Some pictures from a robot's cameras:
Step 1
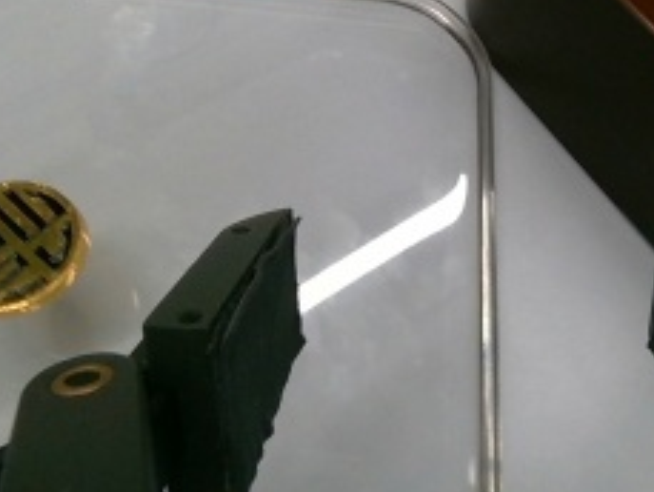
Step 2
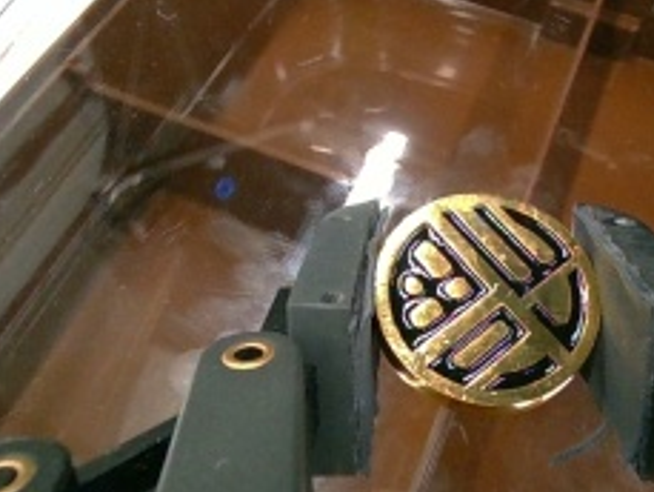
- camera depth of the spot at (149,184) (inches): 8.4
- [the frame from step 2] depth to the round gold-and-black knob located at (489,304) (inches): 3.4
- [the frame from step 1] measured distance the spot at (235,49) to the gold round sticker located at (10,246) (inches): 4.0
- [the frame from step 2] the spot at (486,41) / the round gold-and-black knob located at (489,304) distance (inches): 6.9
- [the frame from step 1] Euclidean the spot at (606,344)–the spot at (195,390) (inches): 5.8
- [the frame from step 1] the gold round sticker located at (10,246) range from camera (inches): 6.2
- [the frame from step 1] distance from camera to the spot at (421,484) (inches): 6.6
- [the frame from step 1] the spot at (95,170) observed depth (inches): 7.9
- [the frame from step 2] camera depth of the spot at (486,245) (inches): 3.5
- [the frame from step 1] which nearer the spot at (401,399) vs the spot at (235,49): spot at (401,399)
